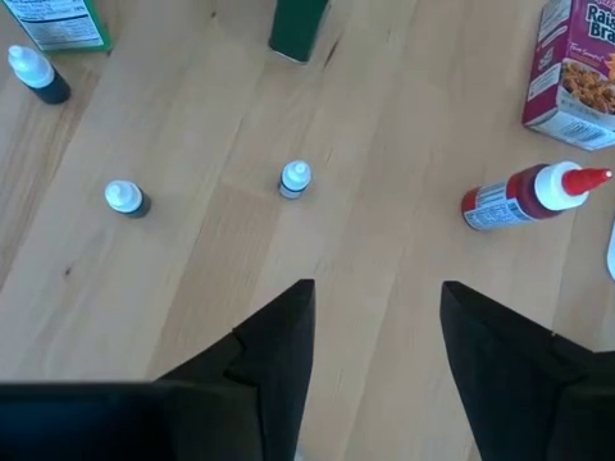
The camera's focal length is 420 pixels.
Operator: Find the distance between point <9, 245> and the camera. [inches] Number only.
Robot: 10.5
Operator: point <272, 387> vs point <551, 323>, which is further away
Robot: point <551, 323>
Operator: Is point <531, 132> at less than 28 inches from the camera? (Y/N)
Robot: Y.
